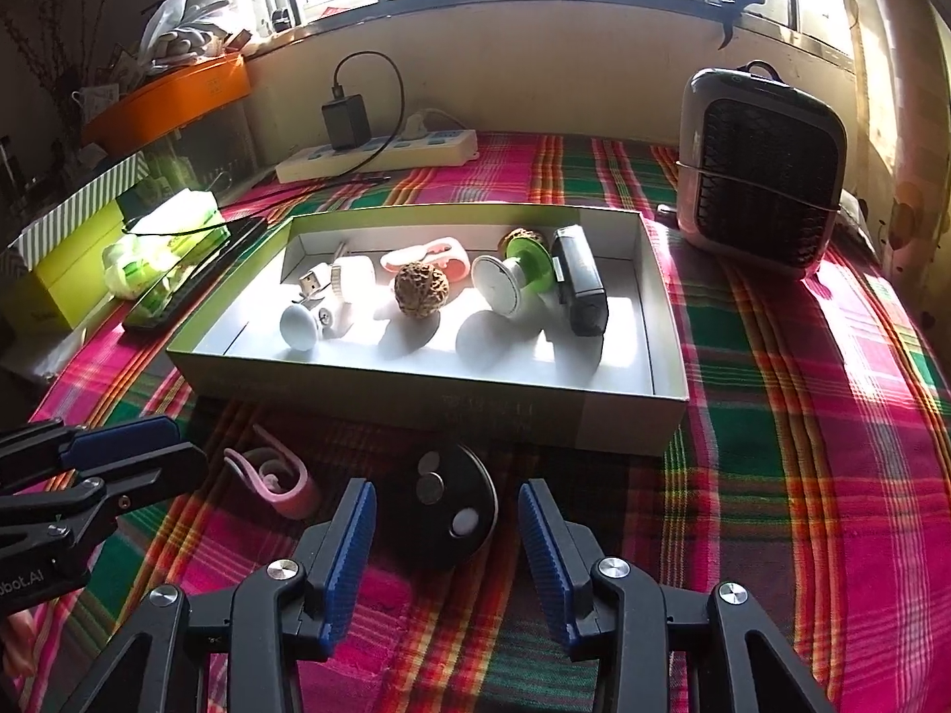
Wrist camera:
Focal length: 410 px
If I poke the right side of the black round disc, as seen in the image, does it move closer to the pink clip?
Yes.
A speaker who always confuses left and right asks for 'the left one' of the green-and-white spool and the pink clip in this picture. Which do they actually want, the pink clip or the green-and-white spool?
The green-and-white spool.
